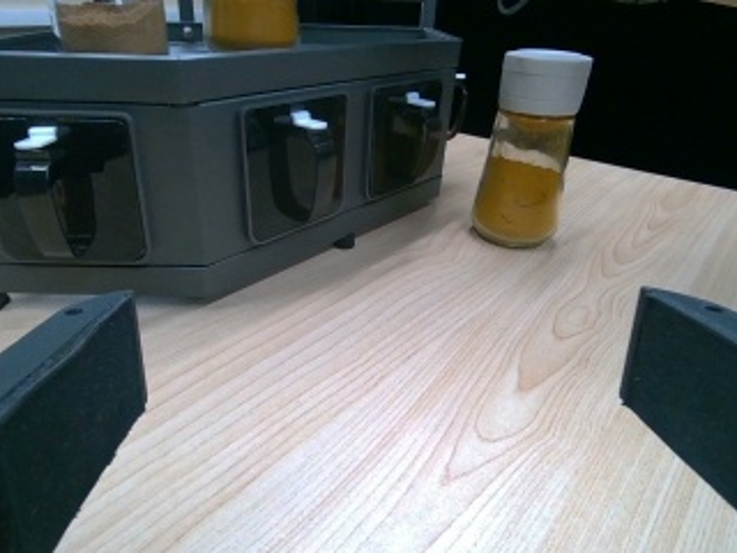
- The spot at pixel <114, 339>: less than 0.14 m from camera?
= Yes
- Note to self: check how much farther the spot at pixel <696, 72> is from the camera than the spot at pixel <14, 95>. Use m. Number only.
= 0.591
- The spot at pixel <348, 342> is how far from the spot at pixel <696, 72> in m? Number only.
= 0.832
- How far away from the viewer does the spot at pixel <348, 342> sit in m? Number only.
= 0.280
